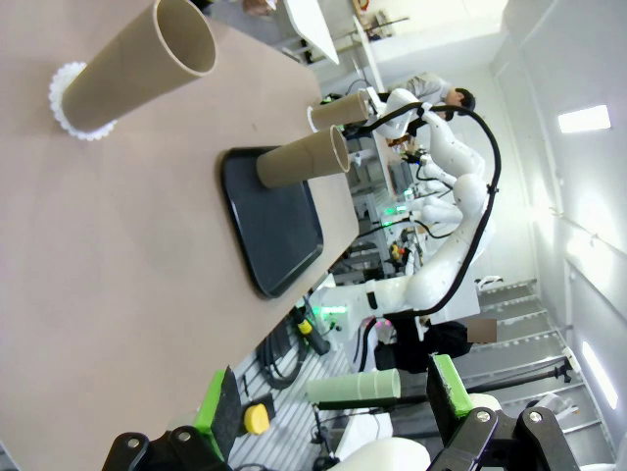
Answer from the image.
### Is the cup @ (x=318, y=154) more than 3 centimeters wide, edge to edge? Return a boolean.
True

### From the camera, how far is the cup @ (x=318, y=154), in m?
0.594 meters.

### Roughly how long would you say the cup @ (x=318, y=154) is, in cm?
17.0 centimeters.

